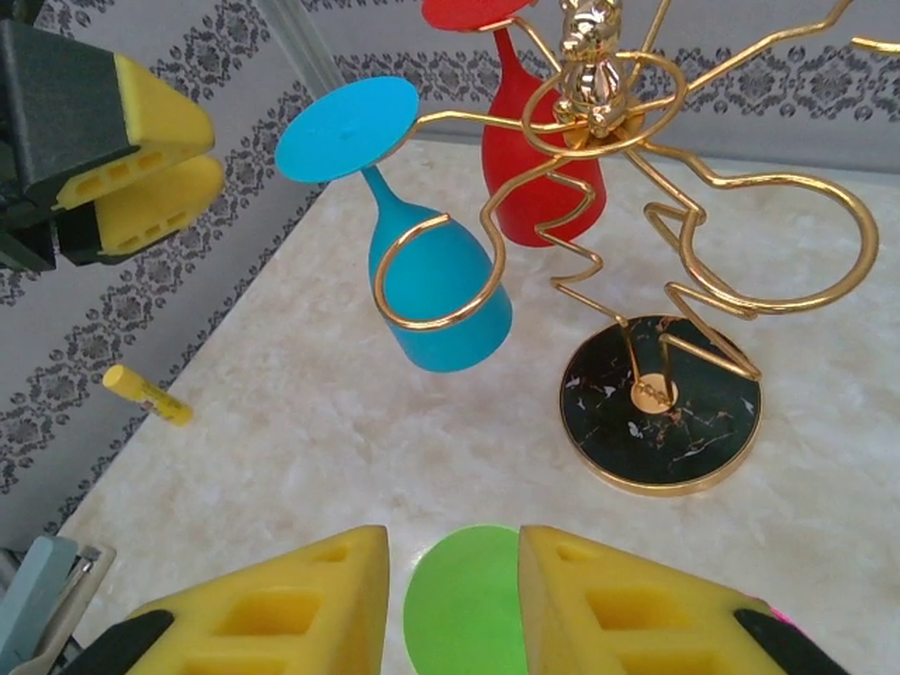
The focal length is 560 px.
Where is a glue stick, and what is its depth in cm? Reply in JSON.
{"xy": [120, 380], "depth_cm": 56.5}
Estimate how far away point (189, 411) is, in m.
0.645
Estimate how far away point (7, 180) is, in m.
0.184
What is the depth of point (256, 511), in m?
0.541
